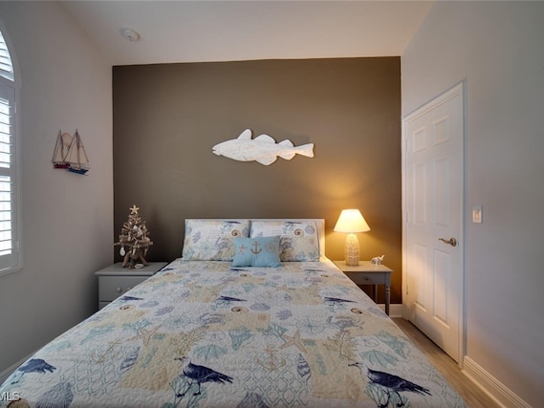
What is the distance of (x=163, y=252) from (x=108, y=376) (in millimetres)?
2027

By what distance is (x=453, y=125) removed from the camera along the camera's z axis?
1.89 metres

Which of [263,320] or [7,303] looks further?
[7,303]

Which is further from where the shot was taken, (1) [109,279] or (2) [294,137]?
(2) [294,137]

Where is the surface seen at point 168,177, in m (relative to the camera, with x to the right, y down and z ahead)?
(-1.17, -0.30, 2.62)

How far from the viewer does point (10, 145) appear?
4.84 ft

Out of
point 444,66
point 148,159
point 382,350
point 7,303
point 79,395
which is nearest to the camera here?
point 79,395

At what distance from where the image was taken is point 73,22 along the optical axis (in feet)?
6.69

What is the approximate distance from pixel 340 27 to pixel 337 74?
1.56 ft

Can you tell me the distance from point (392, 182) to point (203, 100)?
89.5 inches

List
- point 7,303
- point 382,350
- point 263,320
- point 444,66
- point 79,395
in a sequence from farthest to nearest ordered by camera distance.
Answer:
point 444,66, point 7,303, point 263,320, point 382,350, point 79,395

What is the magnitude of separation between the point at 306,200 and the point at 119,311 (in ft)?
6.43

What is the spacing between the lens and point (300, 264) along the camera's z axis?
7.02 ft

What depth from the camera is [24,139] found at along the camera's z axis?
5.18 feet

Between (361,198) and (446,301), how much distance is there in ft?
3.80

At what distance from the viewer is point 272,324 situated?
1.08 metres

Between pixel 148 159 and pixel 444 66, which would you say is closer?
pixel 444 66

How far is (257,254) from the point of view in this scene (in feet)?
6.84

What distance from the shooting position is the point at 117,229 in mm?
2608

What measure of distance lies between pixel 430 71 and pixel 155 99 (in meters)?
2.74

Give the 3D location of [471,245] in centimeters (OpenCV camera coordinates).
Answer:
(139, 29, 174)

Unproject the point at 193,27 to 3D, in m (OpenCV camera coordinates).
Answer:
(-0.73, -1.62, 2.15)

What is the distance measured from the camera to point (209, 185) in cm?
264
